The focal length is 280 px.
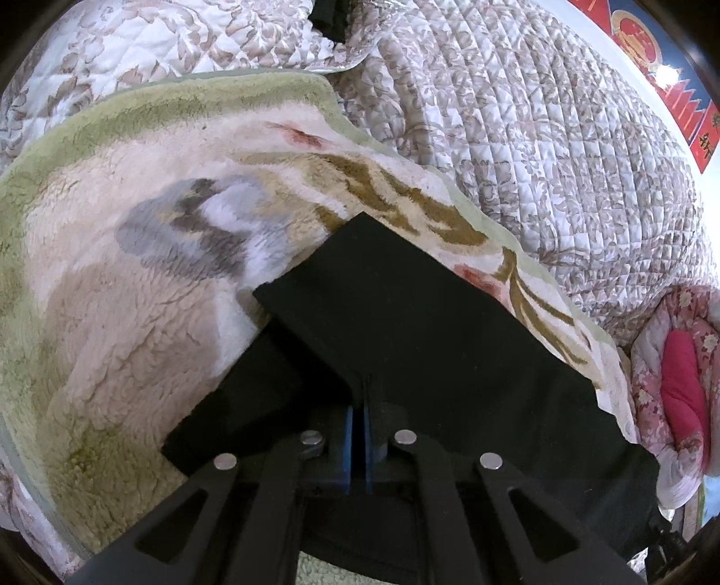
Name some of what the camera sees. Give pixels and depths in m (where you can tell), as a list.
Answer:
- fleece blanket [112, 324]
- quilted floral cover [540, 157]: 0.330 m
- pants [432, 342]: 0.156 m

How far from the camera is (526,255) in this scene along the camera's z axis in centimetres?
37.2

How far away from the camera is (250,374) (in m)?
0.096

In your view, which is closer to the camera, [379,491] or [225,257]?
[379,491]

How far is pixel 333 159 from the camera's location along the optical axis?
186 millimetres

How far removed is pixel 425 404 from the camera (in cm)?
13.4

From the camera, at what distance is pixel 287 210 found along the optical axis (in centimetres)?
14.2

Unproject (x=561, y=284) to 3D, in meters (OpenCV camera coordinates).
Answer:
(0.402, -0.049, 0.430)

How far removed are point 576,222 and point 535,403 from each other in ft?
1.246

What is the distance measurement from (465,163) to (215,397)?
0.440m

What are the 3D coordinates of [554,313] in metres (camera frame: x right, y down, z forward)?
(0.269, 0.005, 0.306)

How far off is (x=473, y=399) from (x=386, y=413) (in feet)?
0.269

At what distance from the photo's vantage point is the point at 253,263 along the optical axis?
114 millimetres

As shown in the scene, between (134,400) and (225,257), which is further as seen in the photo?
(225,257)

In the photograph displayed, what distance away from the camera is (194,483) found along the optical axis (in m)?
0.053

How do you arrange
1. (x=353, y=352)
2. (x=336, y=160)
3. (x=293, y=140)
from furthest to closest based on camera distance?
1. (x=293, y=140)
2. (x=336, y=160)
3. (x=353, y=352)

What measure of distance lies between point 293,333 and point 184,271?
2.05 inches

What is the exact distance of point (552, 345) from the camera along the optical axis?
0.269m
